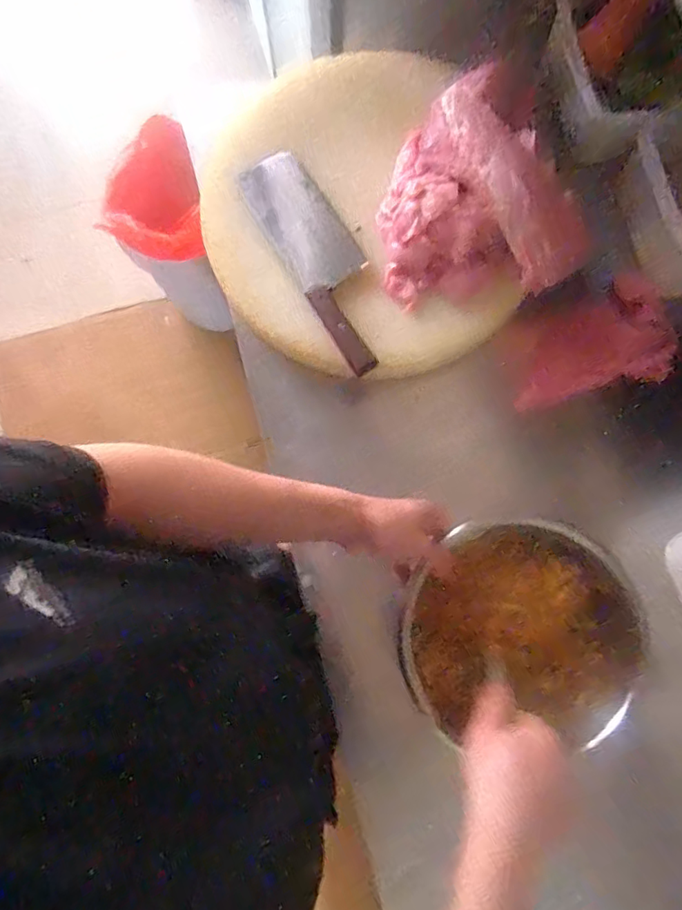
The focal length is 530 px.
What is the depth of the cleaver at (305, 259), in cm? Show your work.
Edge pixels: (250, 168), (376, 365)
Physical span ~ 27.6 cm
Span in pixels = sqrt((376 - 250)**2 + (365 - 168)**2) = 234 px
Depth = focal length * physical span / span in pixels = 530 * 27.6 / 234 = 62.5 cm
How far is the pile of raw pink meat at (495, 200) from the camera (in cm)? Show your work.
Edge pixels: (479, 65), (478, 291)
Physical span ~ 25.5 cm
Span in pixels = sqrt((479 - 478)**2 + (291 - 65)**2) = 226 px
Depth = focal length * physical span / span in pixels = 530 * 25.5 / 226 = 59.8 cm
